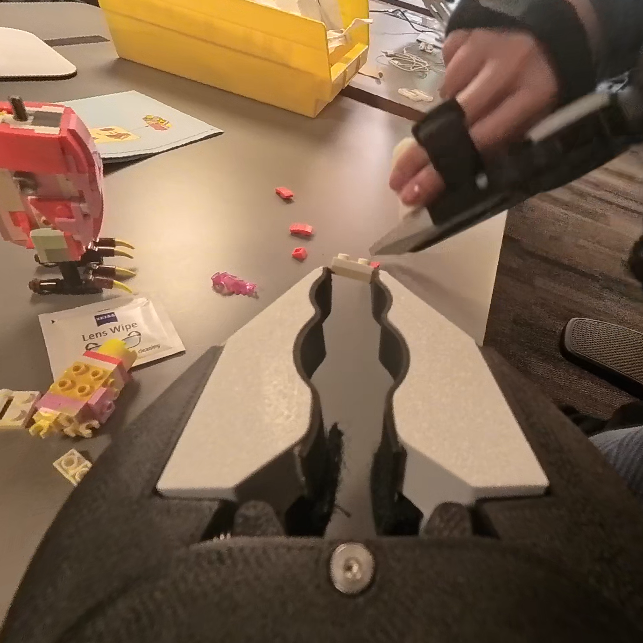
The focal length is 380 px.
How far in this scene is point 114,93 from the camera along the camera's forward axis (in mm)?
420

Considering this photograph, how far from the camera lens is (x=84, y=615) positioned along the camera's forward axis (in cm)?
5.3

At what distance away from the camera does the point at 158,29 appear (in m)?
0.451

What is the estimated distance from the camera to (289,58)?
424 mm

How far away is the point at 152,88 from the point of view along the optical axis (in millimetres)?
448

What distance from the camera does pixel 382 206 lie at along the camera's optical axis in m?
0.347

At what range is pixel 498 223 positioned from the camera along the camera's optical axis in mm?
362

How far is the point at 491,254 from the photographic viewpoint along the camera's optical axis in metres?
0.319

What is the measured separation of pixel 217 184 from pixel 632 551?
34.0 centimetres

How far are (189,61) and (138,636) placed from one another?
0.568 meters

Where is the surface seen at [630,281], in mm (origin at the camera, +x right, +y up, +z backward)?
(1413, 187, -1563)

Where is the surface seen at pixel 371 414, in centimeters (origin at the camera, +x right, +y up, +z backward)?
(2.8, -4.7, -19.6)

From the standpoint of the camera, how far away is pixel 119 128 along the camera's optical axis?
36.4 centimetres

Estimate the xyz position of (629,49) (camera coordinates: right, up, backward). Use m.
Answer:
(0.155, 0.136, -0.168)
